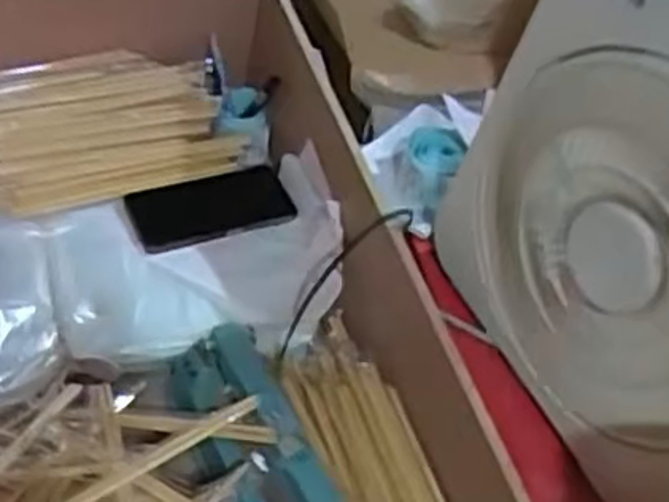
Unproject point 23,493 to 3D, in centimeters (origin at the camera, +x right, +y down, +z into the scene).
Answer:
(-25.8, 20.1, 76.5)

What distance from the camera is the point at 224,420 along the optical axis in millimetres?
747

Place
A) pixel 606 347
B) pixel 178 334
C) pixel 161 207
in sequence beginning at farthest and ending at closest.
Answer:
pixel 161 207, pixel 178 334, pixel 606 347

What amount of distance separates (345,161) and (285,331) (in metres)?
0.219

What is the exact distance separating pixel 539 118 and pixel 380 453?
30.3 centimetres

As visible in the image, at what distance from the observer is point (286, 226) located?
0.974 meters

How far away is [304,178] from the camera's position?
98.4 cm

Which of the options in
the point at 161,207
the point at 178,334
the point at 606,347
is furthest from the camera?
the point at 161,207

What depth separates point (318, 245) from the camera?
3.094 ft

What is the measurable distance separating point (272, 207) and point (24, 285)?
265 mm

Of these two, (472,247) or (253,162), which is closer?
(472,247)

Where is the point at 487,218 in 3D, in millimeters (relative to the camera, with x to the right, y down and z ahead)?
(128, -27, 861)

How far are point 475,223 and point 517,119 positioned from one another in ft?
0.439

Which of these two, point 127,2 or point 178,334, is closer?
point 178,334

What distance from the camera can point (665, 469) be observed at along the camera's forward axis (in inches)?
27.79

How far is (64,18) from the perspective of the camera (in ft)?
3.271

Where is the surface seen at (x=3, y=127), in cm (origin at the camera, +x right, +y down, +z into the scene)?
(-34.2, -12.9, 97.4)

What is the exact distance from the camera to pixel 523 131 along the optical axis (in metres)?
0.763

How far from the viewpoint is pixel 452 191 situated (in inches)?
34.79

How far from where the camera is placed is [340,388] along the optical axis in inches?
33.51

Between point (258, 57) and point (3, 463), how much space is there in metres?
0.502

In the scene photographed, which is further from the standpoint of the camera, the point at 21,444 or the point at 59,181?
the point at 59,181

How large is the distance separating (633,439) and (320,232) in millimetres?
354
